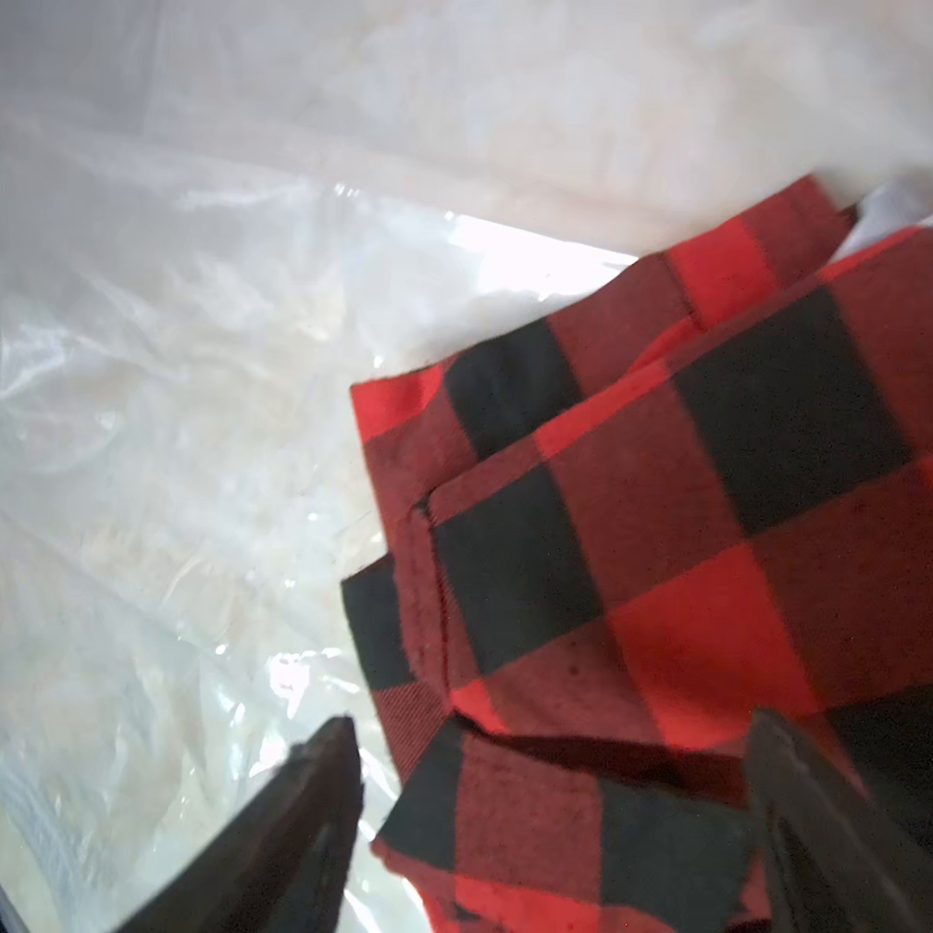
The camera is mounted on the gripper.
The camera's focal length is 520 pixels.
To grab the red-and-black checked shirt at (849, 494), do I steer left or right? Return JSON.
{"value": "right"}
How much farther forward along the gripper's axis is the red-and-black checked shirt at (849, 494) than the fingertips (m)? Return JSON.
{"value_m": 0.050}
